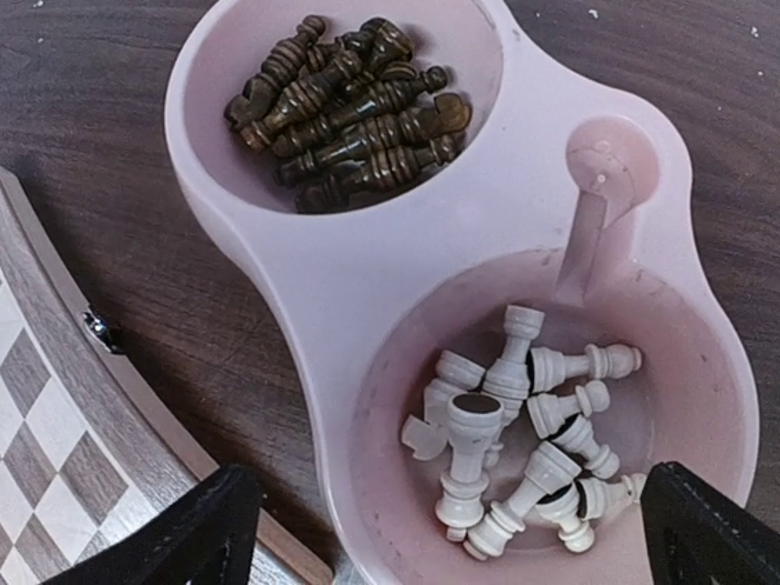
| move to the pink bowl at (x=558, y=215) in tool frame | Right 1.3 in, up 1.6 in and forward 2.7 in. |
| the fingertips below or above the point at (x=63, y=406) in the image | Below. |
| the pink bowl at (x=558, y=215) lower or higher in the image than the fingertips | Higher. |
